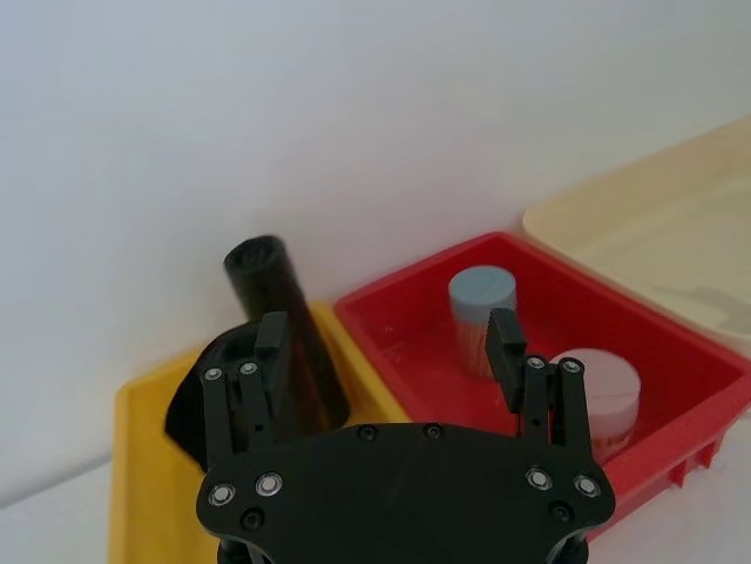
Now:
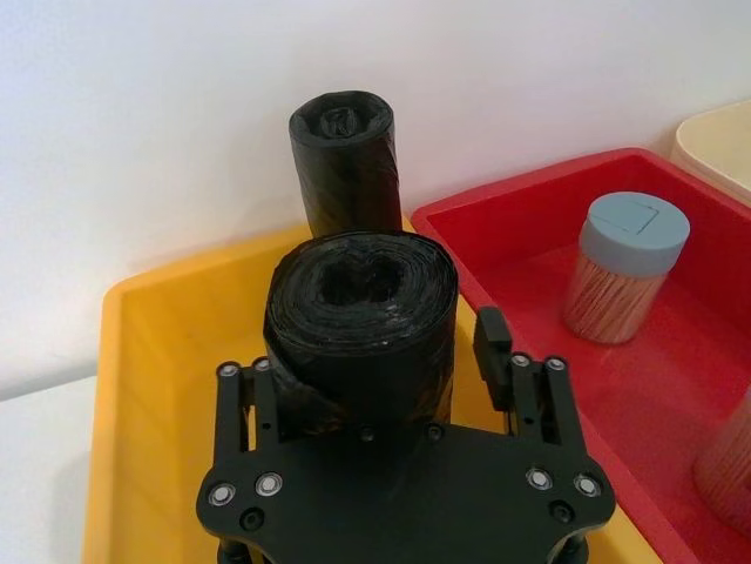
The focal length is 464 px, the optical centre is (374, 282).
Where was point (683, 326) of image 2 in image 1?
[549, 356]
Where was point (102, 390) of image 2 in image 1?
[116, 464]
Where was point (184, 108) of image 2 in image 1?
[162, 260]
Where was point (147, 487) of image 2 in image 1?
[152, 523]
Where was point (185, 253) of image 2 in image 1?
[171, 358]
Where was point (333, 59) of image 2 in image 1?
[256, 214]
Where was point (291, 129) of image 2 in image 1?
[226, 267]
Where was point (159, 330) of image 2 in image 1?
[155, 419]
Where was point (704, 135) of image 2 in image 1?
[550, 214]
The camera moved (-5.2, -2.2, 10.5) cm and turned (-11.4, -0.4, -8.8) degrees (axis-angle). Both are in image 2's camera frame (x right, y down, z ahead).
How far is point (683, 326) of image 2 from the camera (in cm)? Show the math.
Match in image 1: (549, 356)
Lens distortion: small
With the camera's turn undone = (549, 356) rotated by (11.4, 0.4, 8.8) degrees = (543, 289)
Disparity in x = 543 − 683 = -140 px
Pixels from centre = 543 − 374 = 169 px
Depth = (focal length × move right − pixels from centre × move ahead) / disparity = (464 × (-5.2) − 169 × 10.5) / (-140) = (-2412.8 − 1774.5) / (-140) = -4187.3 / (-140) = 29.9 cm
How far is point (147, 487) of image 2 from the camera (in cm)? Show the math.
Match in image 1: (152, 523)
Lens distortion: small
With the camera's turn undone = (152, 523) rotated by (11.4, 0.4, 8.8) degrees = (146, 383)
Disparity in y = 383 − 487 = -104 px
Pixels from centre = 383 − 282 = 101 px
Depth = (focal length × move down − pixels from centre × move ahead) / disparity = (464 × (-2.2) − 101 × 10.5) / (-104) = (-1020.8 − 1060.5) / (-104) = -2081.3 / (-104) = 20.0 cm
